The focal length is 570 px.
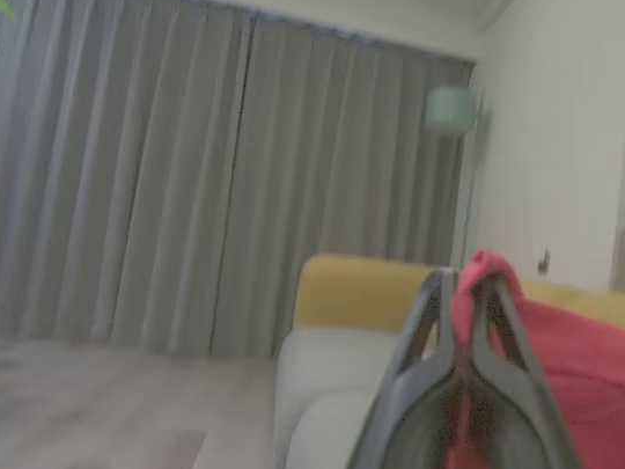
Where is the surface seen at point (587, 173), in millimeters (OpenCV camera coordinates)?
(971, -224, 1879)

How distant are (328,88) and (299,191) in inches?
25.76

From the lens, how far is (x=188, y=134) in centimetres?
348.5

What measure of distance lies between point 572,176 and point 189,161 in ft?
7.280

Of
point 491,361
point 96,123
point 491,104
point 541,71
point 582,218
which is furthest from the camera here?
point 96,123

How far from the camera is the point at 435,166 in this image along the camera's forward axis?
356.3 cm

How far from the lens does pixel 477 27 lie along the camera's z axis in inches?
139.69

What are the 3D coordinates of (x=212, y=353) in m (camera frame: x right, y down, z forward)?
(-0.545, 0.677, 3.433)

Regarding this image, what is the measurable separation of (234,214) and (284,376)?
1.787 meters

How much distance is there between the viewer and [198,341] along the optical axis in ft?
11.260

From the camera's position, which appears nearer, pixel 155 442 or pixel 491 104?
pixel 155 442

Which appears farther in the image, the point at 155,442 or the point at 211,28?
the point at 211,28

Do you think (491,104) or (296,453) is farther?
(491,104)

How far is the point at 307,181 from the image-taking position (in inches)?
138.26

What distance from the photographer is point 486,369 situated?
7.7cm

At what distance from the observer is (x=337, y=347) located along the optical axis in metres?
1.954

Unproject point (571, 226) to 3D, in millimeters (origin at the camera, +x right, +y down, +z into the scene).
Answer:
(944, -32, 1955)

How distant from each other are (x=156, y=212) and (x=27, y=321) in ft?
2.824

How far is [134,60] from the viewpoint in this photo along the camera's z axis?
348.5cm

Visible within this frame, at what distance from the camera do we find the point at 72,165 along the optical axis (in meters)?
3.455

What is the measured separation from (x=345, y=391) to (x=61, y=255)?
250.6 centimetres

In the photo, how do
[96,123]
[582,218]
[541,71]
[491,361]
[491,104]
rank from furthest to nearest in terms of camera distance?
1. [96,123]
2. [491,104]
3. [541,71]
4. [582,218]
5. [491,361]

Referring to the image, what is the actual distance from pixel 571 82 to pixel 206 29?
7.196 feet
